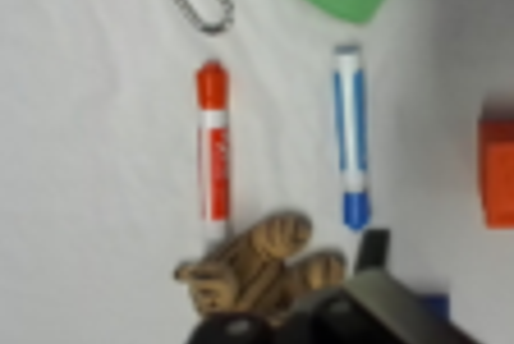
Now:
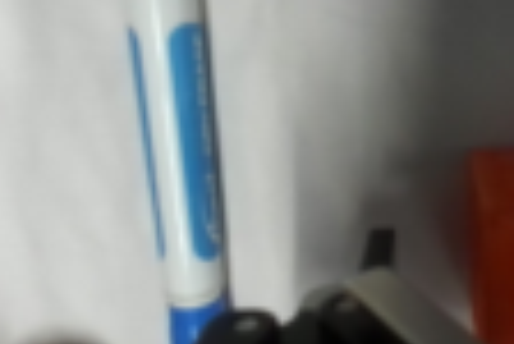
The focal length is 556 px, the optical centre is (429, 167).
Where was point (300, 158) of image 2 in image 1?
[402, 125]
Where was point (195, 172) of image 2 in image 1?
[359, 132]
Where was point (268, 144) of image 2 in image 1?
[387, 119]
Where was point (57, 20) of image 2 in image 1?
[295, 65]
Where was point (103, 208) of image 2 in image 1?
[310, 149]
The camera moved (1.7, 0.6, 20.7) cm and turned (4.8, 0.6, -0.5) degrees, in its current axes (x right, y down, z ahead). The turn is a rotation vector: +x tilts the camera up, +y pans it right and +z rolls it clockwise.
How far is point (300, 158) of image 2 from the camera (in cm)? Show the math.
Same point in image 1: (402, 125)
Lens distortion: small
Corrected for the turn = (402, 125) rotated by (-4.8, -0.6, 0.5) degrees = (396, 171)
Disparity in x = 396 - 300 = 96 px
Pixels from centre = 396 - 429 = -33 px
Depth = (focal length · move right - pixels from centre · move ahead) / disparity = (556 · 1.7 - (-33) · 20.7) / 96 = (945.2 - (-683.1)) / 96 = 1628.3 / 96 = 17.0 cm
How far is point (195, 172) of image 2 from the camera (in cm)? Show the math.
Same point in image 1: (359, 132)
Lens distortion: small
Corrected for the turn = (359, 132) rotated by (-4.8, -0.6, 0.5) degrees = (353, 178)
Disparity in x = 353 - 195 = 158 px
Pixels from centre = 353 - 429 = -76 px
Depth = (focal length · move right - pixels from centre · move ahead) / disparity = (556 · 1.7 - (-76) · 20.7) / 158 = (945.2 - (-1573.2)) / 158 = 2518.4 / 158 = 15.9 cm
